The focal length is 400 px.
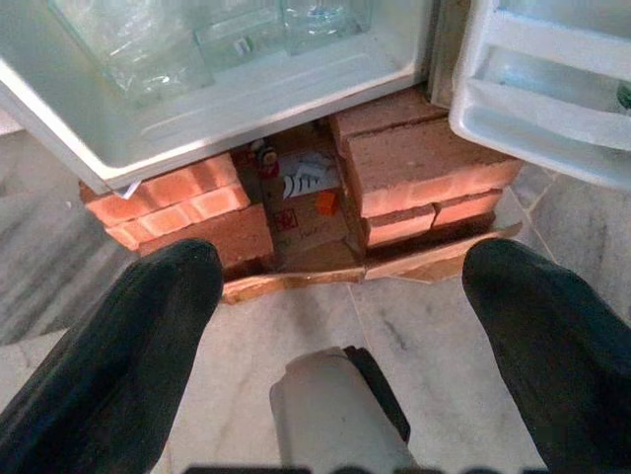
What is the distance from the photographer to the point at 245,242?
0.579 meters

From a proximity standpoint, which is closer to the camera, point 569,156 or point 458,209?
point 569,156

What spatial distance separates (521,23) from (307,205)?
0.418m

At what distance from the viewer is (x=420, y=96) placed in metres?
0.498

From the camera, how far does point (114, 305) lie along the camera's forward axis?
0.216 feet

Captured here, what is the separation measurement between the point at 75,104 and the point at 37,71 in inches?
1.88

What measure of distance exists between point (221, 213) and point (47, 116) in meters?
0.267

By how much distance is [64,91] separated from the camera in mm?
384

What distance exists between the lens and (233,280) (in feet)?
1.918

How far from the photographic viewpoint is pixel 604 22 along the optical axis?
0.281 metres

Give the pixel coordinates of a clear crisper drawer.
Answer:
[208, 40]

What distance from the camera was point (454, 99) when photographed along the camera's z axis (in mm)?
381

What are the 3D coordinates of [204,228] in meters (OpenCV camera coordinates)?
(-0.171, -0.010, 0.593)

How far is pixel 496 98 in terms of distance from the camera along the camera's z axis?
1.161ft

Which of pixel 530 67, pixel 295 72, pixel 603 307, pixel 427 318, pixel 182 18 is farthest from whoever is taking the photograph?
pixel 427 318

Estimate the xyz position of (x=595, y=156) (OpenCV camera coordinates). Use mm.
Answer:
(231, -66, 338)

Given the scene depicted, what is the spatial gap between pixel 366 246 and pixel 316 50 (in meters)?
0.260

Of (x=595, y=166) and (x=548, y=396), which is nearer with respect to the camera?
(x=548, y=396)
